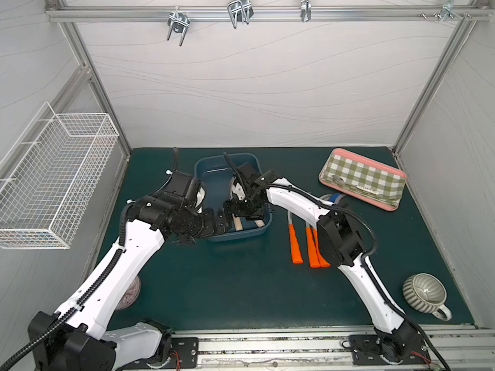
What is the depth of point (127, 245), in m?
0.473
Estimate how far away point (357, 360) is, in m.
0.742
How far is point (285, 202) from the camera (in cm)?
71.7
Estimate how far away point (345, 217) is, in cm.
62.9
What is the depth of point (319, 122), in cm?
118.5
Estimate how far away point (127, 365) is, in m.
0.727
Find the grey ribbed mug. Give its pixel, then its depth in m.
(426, 293), 0.847 m
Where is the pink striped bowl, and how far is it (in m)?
(132, 293), 0.836 m
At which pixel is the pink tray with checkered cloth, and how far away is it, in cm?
(375, 182), 112.0 cm
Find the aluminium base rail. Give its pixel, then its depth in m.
(236, 349), 0.767 m
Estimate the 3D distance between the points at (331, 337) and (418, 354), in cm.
21.8
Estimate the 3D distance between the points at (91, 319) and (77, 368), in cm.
6.0
